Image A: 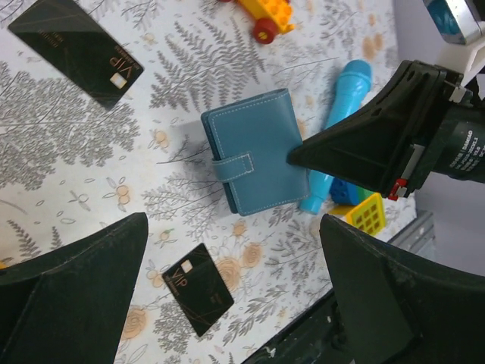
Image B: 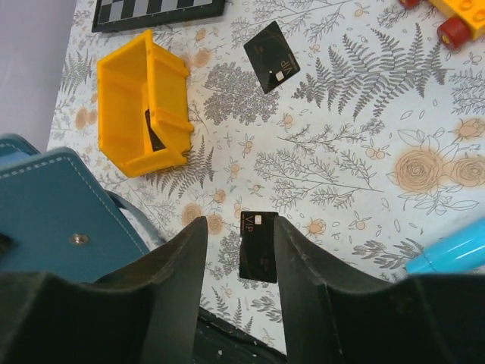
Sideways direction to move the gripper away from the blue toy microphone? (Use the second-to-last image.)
Left

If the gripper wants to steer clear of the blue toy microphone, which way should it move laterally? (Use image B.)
Left

